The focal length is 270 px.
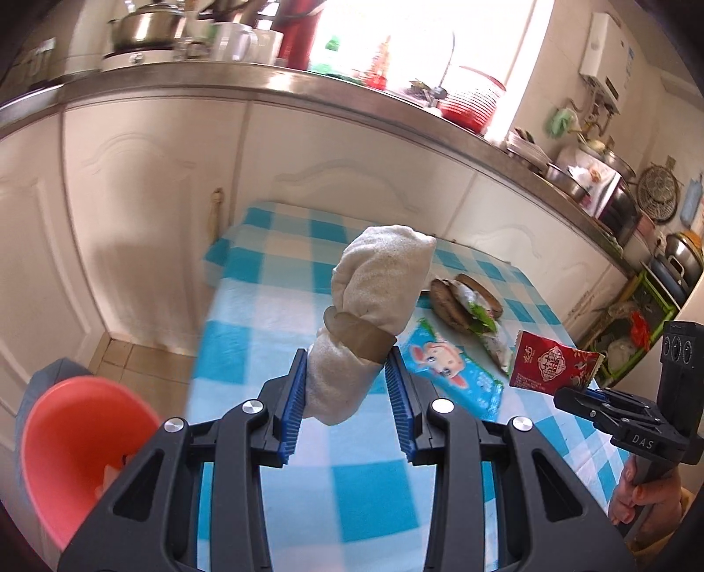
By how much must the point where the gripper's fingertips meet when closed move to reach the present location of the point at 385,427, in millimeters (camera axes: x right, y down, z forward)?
(28, 69, 52)

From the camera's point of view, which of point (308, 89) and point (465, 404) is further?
point (308, 89)

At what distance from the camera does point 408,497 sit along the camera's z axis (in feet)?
0.460

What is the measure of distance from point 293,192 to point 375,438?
0.378 metres

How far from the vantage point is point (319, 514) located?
119mm

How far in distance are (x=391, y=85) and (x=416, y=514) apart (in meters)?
1.086

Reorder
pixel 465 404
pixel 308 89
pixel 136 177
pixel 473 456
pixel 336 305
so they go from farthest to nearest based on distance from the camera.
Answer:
pixel 136 177, pixel 308 89, pixel 465 404, pixel 336 305, pixel 473 456

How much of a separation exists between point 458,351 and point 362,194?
0.301 metres

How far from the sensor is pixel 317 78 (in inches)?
11.17

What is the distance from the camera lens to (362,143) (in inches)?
14.81

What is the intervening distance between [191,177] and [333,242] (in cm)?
26.7

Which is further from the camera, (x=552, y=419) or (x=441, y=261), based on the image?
(x=441, y=261)

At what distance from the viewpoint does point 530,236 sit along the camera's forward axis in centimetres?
53.7

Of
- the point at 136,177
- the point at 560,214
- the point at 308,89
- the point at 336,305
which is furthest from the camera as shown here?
the point at 560,214

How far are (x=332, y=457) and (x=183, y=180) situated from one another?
17.66 inches

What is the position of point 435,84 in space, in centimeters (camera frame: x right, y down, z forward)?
(26.9, -62.6, 62.6)

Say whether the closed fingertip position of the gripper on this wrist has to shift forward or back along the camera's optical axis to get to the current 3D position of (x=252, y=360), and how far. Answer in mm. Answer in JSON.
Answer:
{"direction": "forward", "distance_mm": 62}

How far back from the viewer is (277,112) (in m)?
0.326

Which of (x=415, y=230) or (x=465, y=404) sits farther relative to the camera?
(x=415, y=230)

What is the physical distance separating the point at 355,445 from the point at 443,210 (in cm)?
43.7

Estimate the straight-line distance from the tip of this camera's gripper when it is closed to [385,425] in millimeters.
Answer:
91

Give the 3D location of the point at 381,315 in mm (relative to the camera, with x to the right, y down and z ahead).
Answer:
(14, 11, 109)

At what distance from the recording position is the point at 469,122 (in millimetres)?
768

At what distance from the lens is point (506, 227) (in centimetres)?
51.5

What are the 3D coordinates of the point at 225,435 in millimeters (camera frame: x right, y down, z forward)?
(-36, 43, 64)

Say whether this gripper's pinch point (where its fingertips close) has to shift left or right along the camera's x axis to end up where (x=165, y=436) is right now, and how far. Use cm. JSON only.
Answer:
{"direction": "left", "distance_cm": 5.5}

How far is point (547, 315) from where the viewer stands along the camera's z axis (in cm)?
43.1
